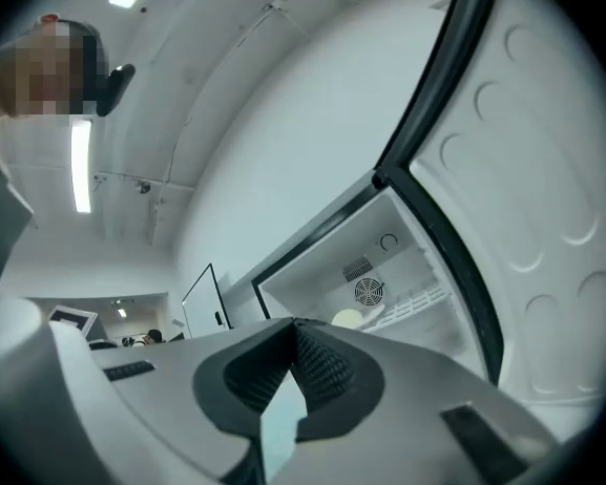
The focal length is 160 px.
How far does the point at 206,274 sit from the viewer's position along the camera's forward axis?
4.071ft

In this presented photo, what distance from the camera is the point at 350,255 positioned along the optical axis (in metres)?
0.45

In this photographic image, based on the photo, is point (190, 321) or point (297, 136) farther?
point (190, 321)

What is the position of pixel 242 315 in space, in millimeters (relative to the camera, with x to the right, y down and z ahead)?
(-550, 673, 1319)

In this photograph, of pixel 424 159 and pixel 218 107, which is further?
pixel 218 107

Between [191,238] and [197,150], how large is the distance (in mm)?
1103

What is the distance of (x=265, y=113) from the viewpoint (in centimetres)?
108.8

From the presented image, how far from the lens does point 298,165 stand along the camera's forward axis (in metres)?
0.89

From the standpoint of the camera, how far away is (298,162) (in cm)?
89.1

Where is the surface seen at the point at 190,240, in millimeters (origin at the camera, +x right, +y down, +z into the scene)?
(-1485, -16, 1816)

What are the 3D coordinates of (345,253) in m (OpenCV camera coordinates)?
(0.116, 0.030, 0.432)

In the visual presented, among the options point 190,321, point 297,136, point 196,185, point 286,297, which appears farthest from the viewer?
point 196,185

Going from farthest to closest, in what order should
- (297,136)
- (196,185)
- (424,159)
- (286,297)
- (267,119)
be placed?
(196,185)
(267,119)
(297,136)
(286,297)
(424,159)

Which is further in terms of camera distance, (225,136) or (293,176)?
(225,136)

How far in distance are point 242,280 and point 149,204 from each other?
6.466ft

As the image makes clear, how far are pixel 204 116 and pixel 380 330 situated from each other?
211.0 cm

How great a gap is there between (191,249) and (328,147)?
1970mm

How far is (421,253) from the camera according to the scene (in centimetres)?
34.7

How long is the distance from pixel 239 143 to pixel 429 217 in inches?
62.84

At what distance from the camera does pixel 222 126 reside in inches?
53.76

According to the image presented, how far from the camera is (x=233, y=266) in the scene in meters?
1.23

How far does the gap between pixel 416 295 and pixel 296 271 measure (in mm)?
283

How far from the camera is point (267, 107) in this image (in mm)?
1080
